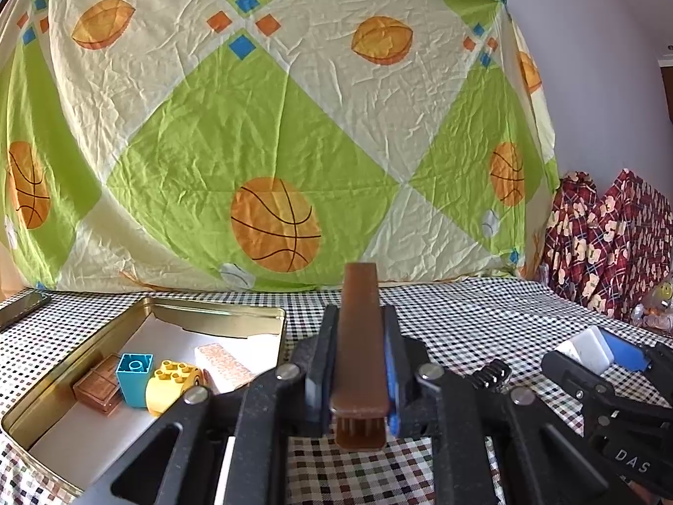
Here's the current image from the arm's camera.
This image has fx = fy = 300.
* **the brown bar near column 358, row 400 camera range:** 74 millimetres.
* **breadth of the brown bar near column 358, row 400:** 15 millimetres.
